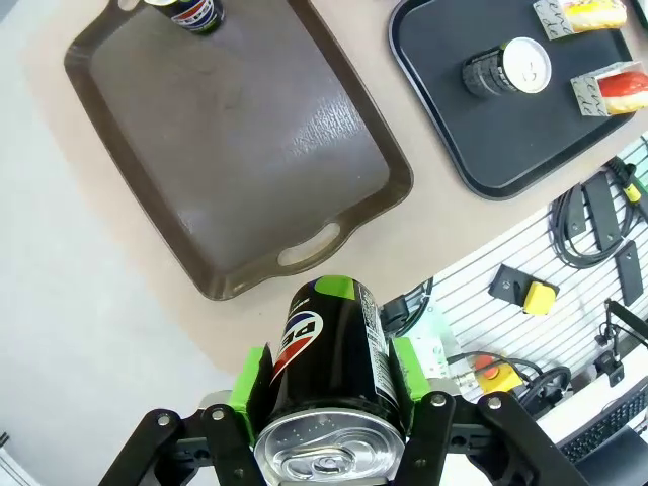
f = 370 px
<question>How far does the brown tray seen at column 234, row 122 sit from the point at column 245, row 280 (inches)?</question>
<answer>Estimated: 7 inches.</answer>
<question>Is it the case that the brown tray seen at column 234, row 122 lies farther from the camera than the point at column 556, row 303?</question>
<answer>No</answer>
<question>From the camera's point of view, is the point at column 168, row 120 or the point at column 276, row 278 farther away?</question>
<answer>The point at column 276, row 278 is deeper.</answer>
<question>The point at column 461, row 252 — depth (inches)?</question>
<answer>17 inches.</answer>
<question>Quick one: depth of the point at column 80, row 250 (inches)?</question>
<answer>Maybe 18 inches.</answer>
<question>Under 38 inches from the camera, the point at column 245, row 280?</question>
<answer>Yes</answer>
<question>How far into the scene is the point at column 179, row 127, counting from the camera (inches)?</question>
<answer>Its depth is about 15 inches.</answer>
